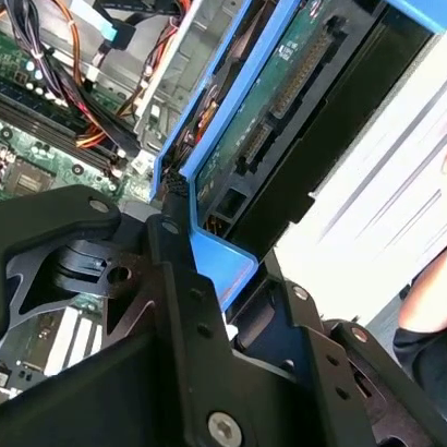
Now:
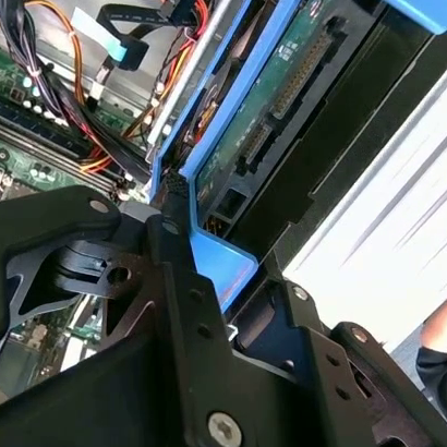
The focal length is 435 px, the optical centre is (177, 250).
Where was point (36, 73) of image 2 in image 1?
[39, 56]
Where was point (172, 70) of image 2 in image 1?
[159, 55]
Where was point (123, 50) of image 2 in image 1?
[113, 31]
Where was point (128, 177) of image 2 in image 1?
[120, 153]
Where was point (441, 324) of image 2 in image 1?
[414, 304]
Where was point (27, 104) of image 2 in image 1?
[30, 86]
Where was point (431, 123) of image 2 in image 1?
[398, 110]
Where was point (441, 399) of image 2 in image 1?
[415, 376]
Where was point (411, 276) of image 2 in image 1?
[383, 254]
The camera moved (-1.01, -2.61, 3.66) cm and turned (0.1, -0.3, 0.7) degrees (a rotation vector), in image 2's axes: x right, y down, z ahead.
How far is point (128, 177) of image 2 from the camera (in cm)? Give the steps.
In image 1: (120, 153)
Lens distortion: small
With the camera's turn undone = (120, 153) rotated by (-0.1, 0.3, -0.7) degrees = (121, 155)
Parallax in y = 155 - 177 = -22 px
Pixels from centre = 155 - 250 = -95 px
Depth = (focal length · move down - pixels from centre · move ahead) / parallax = (435 · (-2.61) - (-95) · 3.66) / (-22) = (-1135.35 - (-347.7)) / (-22) = -787.65 / (-22) = 35.8 cm
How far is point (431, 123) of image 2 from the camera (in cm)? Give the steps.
In image 1: (398, 110)
Lens distortion: small
With the camera's turn undone = (398, 110) rotated by (-0.1, 0.3, -0.7) degrees = (399, 108)
Parallax in x = 399 - 431 = -32 px
Pixels from centre = 399 - 177 = 222 px
Depth = (focal length · move right - pixels from centre · move ahead) / parallax = (435 · (-1.01) - 222 · 3.66) / (-32) = (-439.35 - 812.52) / (-32) = -1251.87 / (-32) = 39.1 cm
